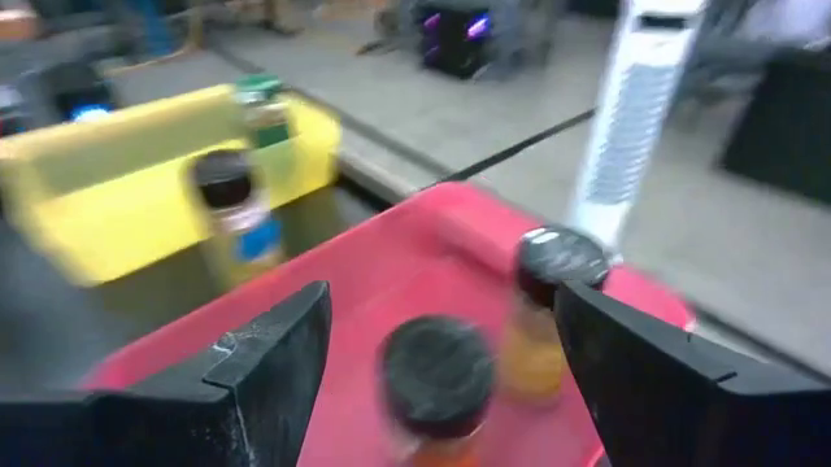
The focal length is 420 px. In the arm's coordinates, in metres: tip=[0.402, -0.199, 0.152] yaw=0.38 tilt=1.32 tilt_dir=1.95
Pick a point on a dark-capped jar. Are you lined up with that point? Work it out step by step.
Dark-capped jar: at (435, 382)
Where the gripper would land if it went straight down: (444, 423)
Error right in the picture: about -0.003 m
Error up in the picture: about 0.015 m
Picture right, in the arm's axes = (cos(yaw), sin(yaw)) = (cos(0.38), sin(0.38)) = (0.929, 0.371)
Picture up, in the arm's axes = (-sin(yaw), cos(yaw)) = (-0.371, 0.929)
Move = error right * picture right + error up * picture up = -0.003 * (0.929, 0.371) + 0.015 * (-0.371, 0.929) = (-0.008, 0.013) m
Target = tip + move = (0.402, -0.199) + (-0.008, 0.013) = (0.394, -0.186) m
Length of the move = sqrt((-0.008)^2 + 0.013^2) = 0.015 m
Lined up (within 0.02 m)? 0.015 < 0.02, so yes
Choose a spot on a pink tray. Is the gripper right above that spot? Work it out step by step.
Pink tray: at (388, 280)
Where the gripper would land if it went straight down: (444, 423)
Error right in the picture: about -0.029 m
Error up in the picture: about 0.161 m
Picture right, in the arm's axes = (cos(yaw), sin(yaw)) = (cos(0.38), sin(0.38)) = (0.929, 0.371)
Picture up, in the arm's axes = (-sin(yaw), cos(yaw)) = (-0.371, 0.929)
Move = error right * picture right + error up * picture up = -0.029 * (0.929, 0.371) + 0.161 * (-0.371, 0.929) = (-0.087, 0.139) m
Target = tip + move = (0.402, -0.199) + (-0.087, 0.139) = (0.315, -0.060) m
Length of the move = sqrt((-0.087)^2 + 0.139^2) = 0.164 m
Lined up (within 0.02 m)? 0.164 >= 0.02, so no
